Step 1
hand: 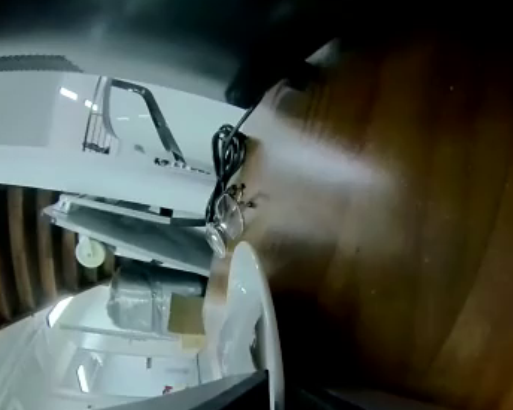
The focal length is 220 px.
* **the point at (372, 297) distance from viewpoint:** 7.5 centimeters.
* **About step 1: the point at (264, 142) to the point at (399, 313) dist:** 23.7 centimeters.
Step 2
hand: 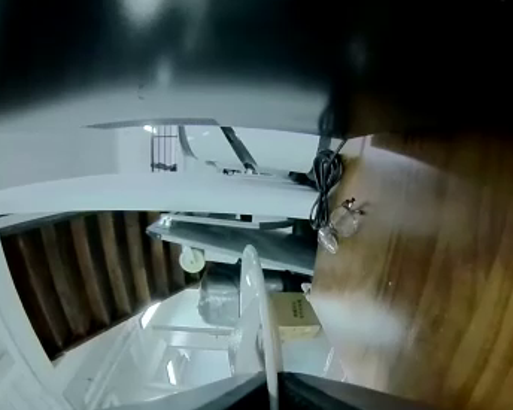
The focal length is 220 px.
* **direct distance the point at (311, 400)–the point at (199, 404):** 4.0 centimeters.
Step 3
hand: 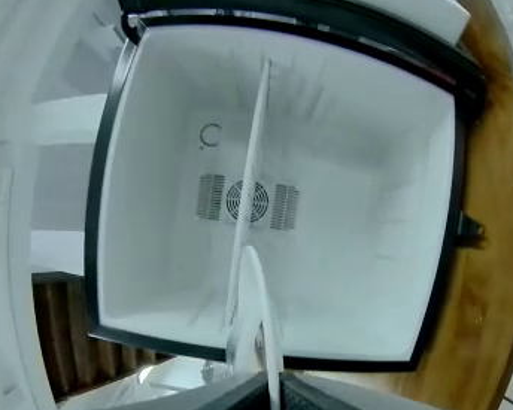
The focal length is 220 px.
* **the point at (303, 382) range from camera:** 7.0 centimeters.
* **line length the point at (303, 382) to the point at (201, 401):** 4.1 centimeters.
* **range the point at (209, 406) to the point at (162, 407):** 1.5 centimeters.
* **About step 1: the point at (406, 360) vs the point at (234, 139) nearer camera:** The point at (406, 360).
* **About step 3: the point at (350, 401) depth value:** 5.3 centimeters.
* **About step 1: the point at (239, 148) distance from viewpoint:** 34.0 centimeters.
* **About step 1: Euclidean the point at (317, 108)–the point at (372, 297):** 13.8 centimeters.
